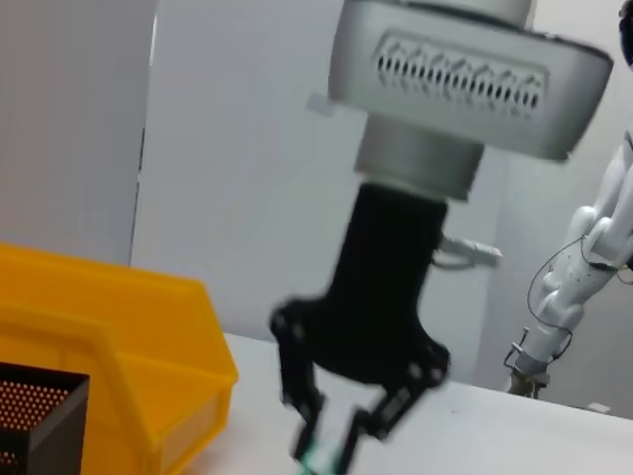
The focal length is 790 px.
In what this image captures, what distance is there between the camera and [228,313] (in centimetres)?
89.9

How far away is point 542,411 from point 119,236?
47.4 cm

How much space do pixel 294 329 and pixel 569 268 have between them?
1.590 meters

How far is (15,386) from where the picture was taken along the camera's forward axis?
367 millimetres

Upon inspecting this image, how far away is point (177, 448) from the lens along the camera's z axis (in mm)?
462

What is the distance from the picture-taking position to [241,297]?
35.19 inches

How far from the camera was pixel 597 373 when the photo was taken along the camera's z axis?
252.5cm

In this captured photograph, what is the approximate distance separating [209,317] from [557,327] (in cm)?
153.1

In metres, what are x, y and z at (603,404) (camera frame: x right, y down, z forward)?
(0.879, 0.515, 2.531)

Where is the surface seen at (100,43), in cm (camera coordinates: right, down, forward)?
(-21.1, -18.9, 76.7)

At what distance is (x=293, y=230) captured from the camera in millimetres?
873

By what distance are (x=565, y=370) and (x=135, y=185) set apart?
1974 millimetres

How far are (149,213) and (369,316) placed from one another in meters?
0.537

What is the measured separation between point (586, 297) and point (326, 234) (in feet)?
3.922

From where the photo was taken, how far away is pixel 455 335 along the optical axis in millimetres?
858

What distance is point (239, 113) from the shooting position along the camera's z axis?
2.842 ft

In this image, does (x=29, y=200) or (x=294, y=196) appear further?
(x=294, y=196)

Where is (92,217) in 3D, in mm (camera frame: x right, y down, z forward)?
(-232, -20, 813)

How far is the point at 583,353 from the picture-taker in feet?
8.289

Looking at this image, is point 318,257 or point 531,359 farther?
point 531,359

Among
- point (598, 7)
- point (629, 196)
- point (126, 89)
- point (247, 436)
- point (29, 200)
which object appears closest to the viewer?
point (247, 436)

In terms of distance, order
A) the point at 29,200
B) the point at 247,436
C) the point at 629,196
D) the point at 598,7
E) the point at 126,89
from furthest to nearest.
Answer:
the point at 598,7
the point at 629,196
the point at 126,89
the point at 29,200
the point at 247,436

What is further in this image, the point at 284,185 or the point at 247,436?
the point at 284,185
